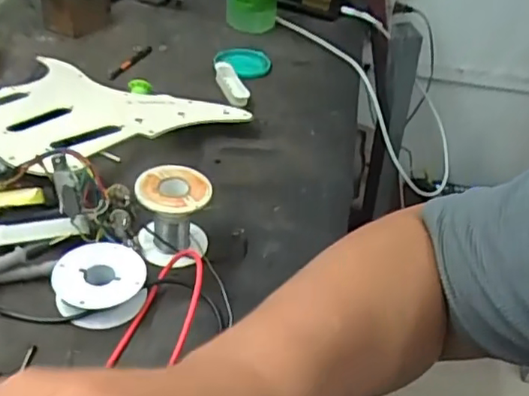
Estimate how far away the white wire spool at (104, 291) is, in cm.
41.1
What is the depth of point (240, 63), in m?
0.69
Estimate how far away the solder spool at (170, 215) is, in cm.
44.1
